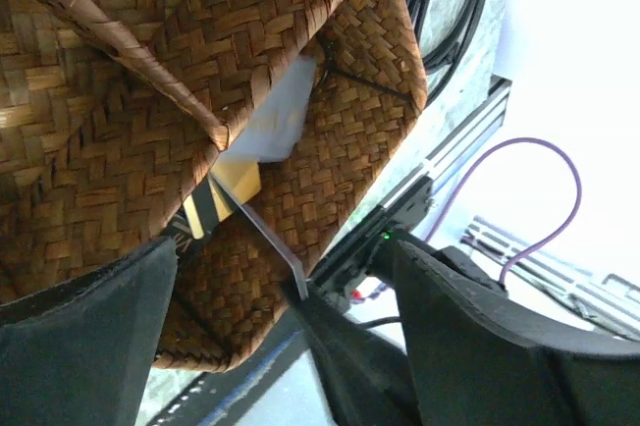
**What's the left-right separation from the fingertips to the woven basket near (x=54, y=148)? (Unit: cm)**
left 10.1 cm

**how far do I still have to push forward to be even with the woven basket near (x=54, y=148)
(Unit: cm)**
5.0 cm

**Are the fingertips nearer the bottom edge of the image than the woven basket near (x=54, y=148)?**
yes

